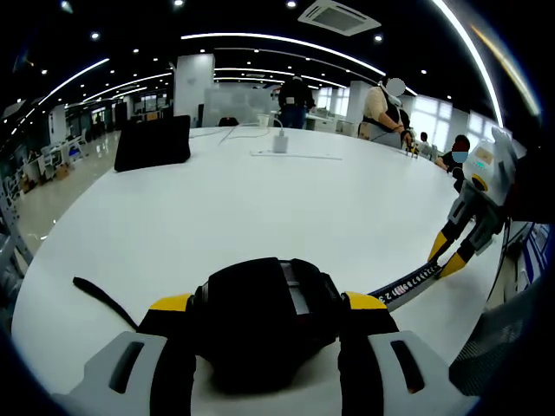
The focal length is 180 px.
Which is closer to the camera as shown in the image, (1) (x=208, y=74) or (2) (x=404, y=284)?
(2) (x=404, y=284)

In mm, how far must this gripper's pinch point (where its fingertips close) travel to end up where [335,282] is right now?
86

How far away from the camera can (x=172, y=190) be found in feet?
0.987

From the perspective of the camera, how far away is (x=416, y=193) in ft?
1.383

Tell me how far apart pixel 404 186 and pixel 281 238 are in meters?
0.464

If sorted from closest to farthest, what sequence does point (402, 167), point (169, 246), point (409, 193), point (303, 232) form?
point (169, 246) < point (303, 232) < point (409, 193) < point (402, 167)

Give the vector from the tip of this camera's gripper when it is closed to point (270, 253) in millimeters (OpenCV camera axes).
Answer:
(-6, -10, 87)

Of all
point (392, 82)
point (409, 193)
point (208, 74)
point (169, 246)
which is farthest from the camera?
point (208, 74)

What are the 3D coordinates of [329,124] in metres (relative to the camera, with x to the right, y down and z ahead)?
(1.093, -1.651, 3.129)

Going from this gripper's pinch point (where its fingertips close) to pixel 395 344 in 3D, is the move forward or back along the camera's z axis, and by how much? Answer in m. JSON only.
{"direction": "back", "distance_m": 0.071}

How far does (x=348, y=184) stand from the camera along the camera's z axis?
1.307ft

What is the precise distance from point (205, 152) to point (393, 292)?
544 millimetres

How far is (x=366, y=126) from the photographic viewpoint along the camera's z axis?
1.288 meters

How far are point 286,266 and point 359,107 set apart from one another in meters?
6.526

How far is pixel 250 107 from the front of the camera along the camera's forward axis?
3.425 ft

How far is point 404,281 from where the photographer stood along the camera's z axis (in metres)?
0.154

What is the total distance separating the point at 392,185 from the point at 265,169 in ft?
1.169

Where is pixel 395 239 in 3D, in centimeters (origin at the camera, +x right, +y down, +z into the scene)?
(19.4, 4.6, 24.0)

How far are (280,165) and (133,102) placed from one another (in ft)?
20.704

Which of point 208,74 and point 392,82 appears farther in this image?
point 208,74

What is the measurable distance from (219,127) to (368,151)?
800mm

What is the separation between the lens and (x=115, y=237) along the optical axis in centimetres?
18.2

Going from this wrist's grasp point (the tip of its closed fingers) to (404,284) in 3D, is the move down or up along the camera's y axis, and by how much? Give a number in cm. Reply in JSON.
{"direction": "down", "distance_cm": 2.3}

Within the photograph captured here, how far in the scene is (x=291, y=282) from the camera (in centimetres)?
7.5

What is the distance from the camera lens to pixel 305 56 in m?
3.569

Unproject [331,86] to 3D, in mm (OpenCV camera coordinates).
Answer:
(2056, -4347, 5115)

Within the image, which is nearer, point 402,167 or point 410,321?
point 410,321
